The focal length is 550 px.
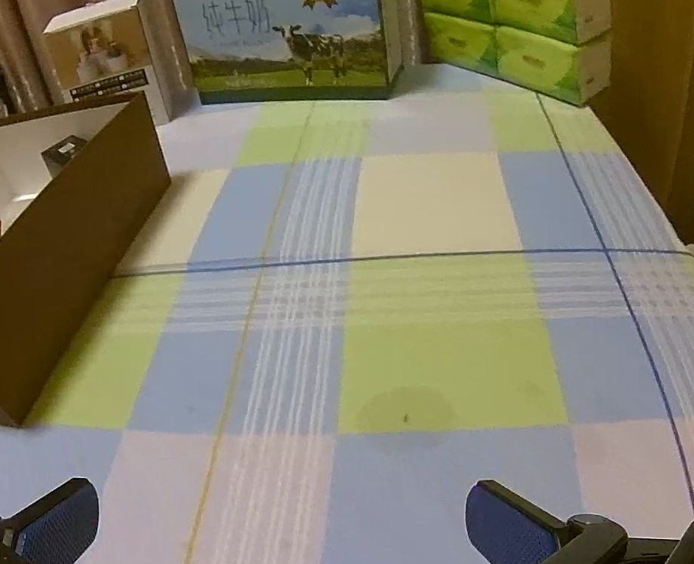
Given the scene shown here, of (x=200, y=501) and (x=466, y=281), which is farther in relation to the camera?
(x=466, y=281)

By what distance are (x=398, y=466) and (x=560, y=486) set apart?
97 millimetres

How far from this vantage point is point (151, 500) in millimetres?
307

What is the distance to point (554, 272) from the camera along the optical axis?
1.414 feet

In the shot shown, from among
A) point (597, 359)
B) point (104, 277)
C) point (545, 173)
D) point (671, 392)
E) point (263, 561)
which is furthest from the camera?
point (545, 173)

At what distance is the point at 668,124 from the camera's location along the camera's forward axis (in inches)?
32.44

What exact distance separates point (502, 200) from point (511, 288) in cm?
12.0

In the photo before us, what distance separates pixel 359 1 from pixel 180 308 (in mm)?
426

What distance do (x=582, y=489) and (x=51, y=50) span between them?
743 millimetres

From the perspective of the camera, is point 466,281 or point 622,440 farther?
point 466,281

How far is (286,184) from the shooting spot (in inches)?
22.38

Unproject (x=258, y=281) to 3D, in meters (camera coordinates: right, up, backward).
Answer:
(-0.072, 0.001, -0.460)

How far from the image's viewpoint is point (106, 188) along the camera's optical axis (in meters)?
0.471

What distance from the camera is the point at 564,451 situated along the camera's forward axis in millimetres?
309

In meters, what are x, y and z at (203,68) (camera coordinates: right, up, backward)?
(-0.188, 0.296, -0.721)

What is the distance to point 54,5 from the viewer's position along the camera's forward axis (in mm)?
1404

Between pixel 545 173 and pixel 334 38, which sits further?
pixel 334 38

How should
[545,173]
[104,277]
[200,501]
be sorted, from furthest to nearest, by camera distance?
[545,173] → [104,277] → [200,501]

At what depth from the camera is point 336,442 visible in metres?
0.331

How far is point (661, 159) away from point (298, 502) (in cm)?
88.3

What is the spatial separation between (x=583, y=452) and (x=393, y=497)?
0.119 meters

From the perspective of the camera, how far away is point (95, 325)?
17.32 inches

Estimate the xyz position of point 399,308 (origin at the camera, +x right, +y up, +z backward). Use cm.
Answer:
(3.9, -1.9, -41.9)
